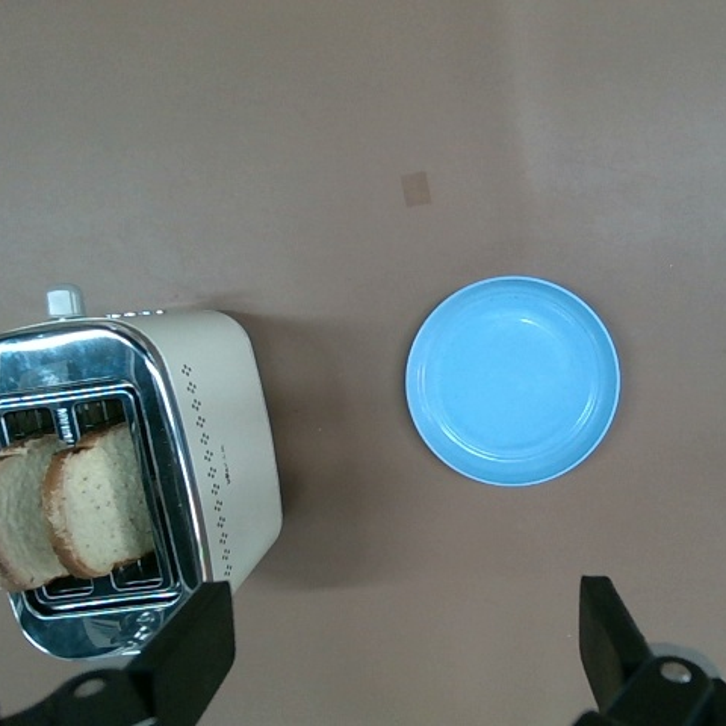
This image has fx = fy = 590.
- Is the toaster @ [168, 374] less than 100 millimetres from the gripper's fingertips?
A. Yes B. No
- B.
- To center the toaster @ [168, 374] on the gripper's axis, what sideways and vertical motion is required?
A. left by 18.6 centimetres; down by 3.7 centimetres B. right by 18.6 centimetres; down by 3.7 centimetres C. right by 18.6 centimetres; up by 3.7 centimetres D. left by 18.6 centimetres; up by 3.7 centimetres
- D.
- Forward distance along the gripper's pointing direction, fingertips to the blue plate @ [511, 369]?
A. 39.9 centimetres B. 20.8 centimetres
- A.
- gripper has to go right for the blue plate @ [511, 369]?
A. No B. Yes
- B.
